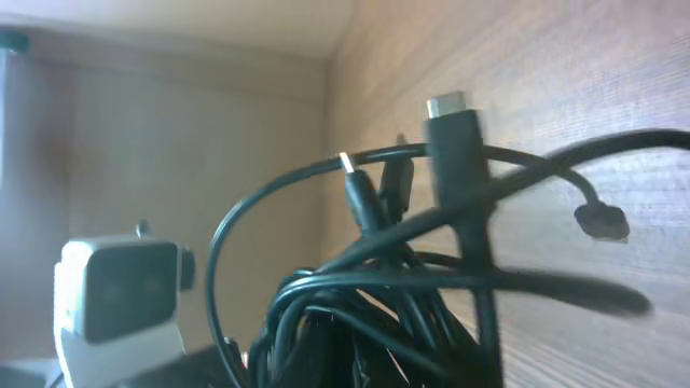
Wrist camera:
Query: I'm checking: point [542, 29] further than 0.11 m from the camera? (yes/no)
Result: Yes.
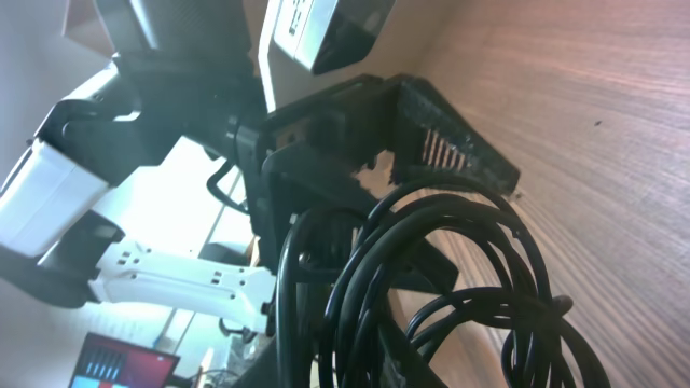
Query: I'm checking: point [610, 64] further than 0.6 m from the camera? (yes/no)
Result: No.
